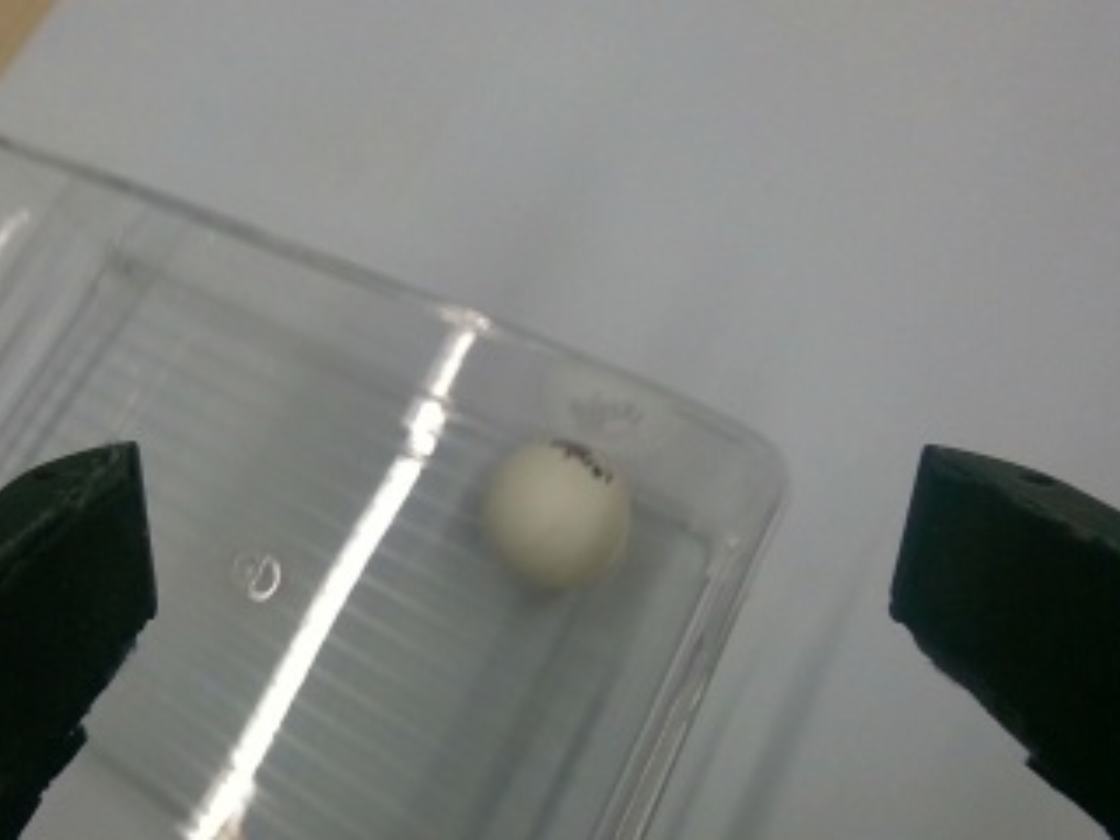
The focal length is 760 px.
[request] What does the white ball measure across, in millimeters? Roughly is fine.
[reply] My estimate is 38 mm.
